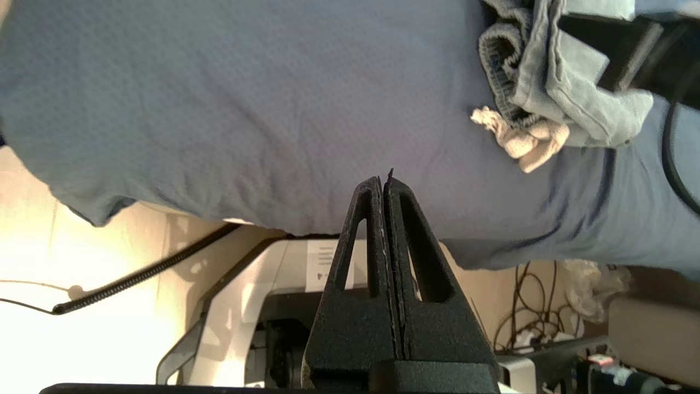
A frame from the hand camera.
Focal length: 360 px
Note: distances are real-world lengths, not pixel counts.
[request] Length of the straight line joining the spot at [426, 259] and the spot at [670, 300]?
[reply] 1653 mm
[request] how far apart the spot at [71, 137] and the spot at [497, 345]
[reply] 1319 mm
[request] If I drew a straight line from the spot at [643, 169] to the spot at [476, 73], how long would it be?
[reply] 364 mm
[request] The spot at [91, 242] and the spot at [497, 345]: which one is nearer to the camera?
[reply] The spot at [91, 242]
